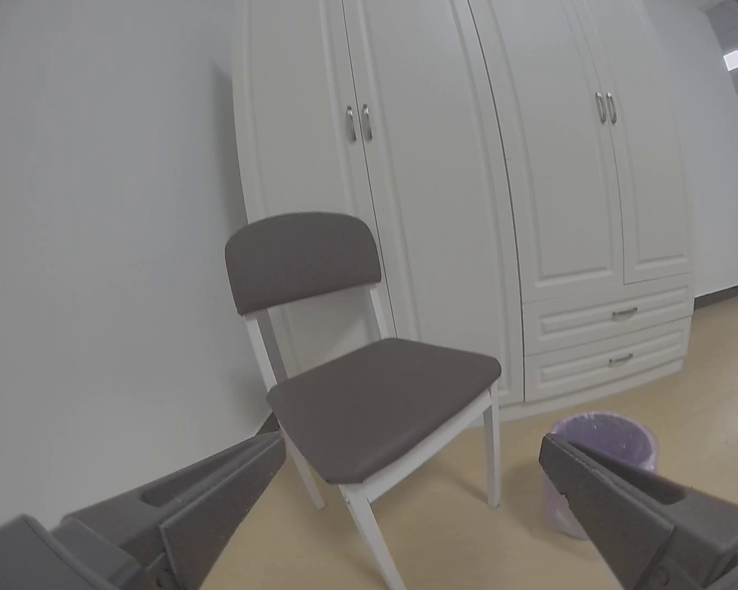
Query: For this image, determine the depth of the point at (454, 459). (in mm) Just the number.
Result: 787
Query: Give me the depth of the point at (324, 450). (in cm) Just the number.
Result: 36.0
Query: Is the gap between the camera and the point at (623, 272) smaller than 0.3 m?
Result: no
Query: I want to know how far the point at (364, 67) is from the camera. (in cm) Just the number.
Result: 70.9
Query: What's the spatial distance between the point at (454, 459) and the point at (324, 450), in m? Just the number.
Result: 0.620
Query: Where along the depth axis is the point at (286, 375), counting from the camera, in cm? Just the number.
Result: 96.5
